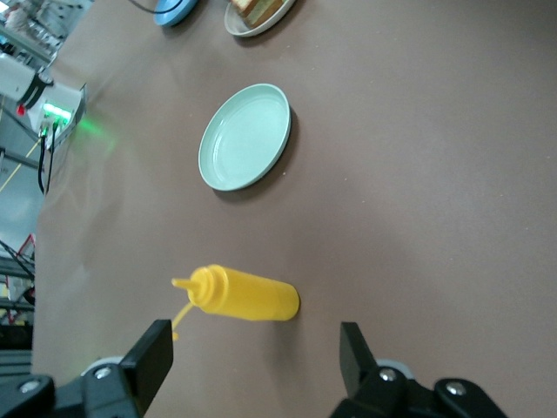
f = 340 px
The z-distance from the camera to the yellow bottle at (223, 291) is 324 mm.
The left/right displacement of the yellow bottle at (223, 291) relative to the tool tip is 43 mm left.
